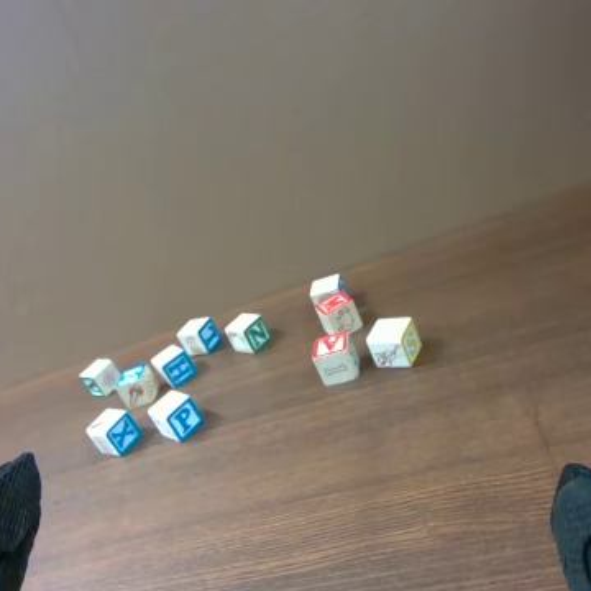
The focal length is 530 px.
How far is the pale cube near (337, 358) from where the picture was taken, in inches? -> 16.9in
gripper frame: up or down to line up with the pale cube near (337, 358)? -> down
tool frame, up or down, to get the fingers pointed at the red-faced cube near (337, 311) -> down
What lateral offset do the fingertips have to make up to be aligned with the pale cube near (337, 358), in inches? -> right: 1.2in
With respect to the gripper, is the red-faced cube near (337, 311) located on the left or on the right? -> right
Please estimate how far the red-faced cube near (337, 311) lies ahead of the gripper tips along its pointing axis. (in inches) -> 14.5in
